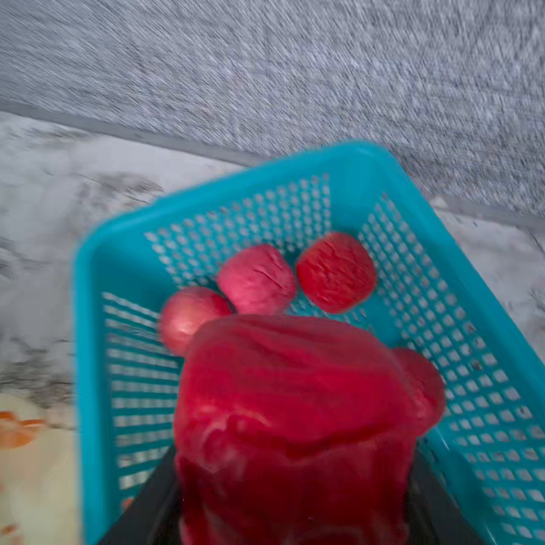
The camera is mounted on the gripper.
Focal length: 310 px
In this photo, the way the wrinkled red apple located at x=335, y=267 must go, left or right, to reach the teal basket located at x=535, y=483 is right.
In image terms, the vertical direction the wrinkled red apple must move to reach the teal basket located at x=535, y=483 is down.
